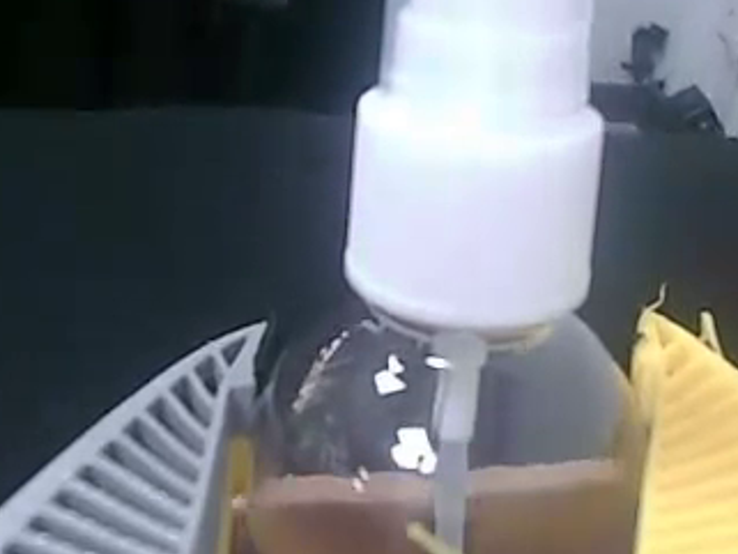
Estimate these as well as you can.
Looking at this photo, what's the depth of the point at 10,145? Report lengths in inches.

12.4 inches

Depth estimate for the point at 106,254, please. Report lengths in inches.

11.0 inches

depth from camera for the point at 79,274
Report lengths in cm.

27.2 centimetres

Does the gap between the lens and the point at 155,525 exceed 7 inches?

Nope

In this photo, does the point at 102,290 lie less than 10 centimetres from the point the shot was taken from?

Nope

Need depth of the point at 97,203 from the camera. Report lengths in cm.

29.6 centimetres

